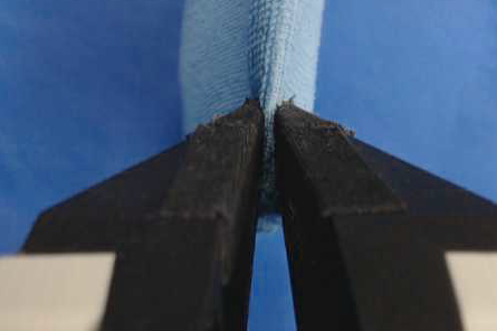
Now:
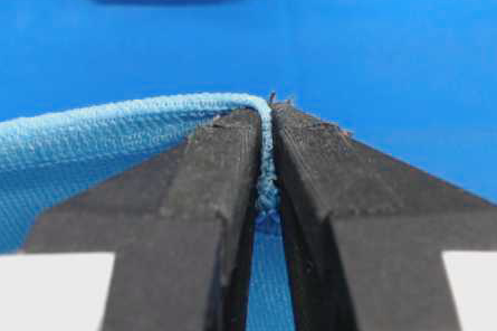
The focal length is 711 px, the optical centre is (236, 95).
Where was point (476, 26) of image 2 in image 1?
out of view
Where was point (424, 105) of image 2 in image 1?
out of view
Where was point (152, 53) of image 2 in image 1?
out of view
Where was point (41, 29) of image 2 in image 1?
out of view
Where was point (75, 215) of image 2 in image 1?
on the gripper
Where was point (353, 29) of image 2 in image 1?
out of view
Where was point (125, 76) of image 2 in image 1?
out of view
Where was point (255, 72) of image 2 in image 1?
out of view
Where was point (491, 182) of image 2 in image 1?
out of view
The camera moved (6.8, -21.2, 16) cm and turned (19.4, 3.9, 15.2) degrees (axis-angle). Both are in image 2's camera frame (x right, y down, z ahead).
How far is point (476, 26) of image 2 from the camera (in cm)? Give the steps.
Match in image 1: out of view, so can't triangulate
Estimated depth ~ 39.9 cm
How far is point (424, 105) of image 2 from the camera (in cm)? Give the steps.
Match in image 1: out of view, so can't triangulate
Estimated depth ~ 36.8 cm
